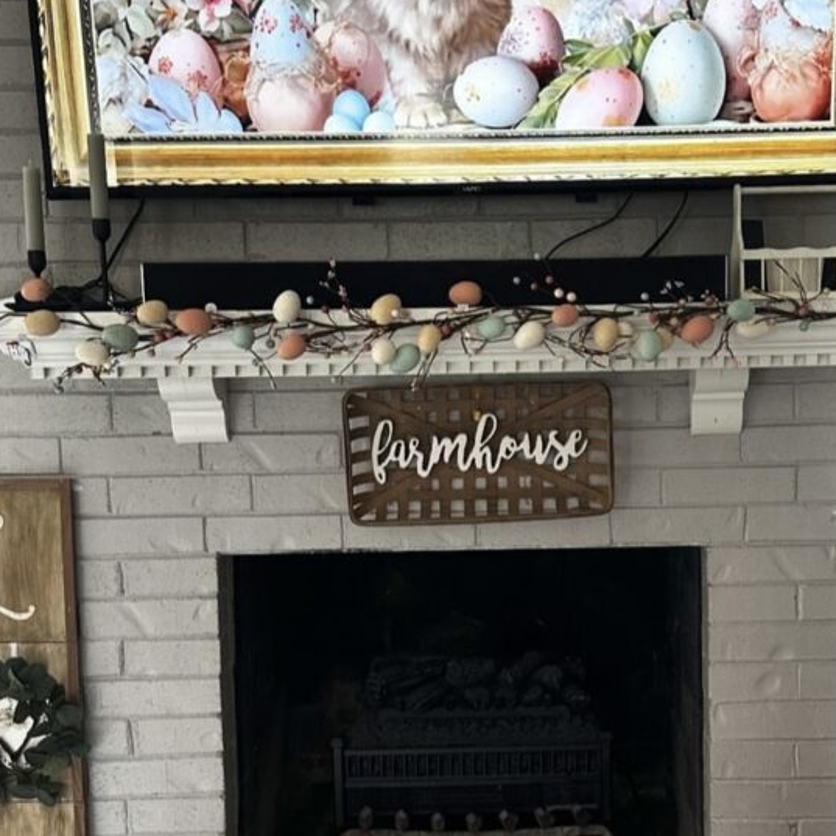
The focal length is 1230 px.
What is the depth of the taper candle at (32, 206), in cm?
168.5
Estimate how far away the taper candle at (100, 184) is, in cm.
168.4
